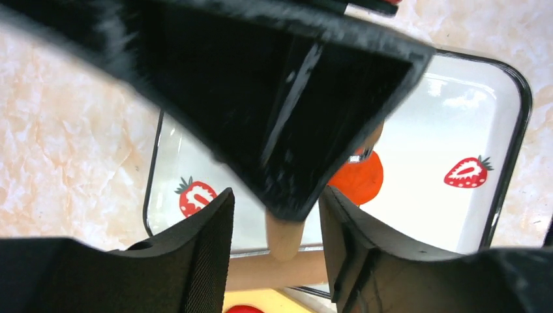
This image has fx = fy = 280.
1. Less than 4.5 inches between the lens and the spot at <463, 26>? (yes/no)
No
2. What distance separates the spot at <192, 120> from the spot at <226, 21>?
About 1.1 inches apart.
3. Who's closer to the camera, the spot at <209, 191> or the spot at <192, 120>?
That's the spot at <192, 120>.
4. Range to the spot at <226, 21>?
The depth is 2.4 inches.
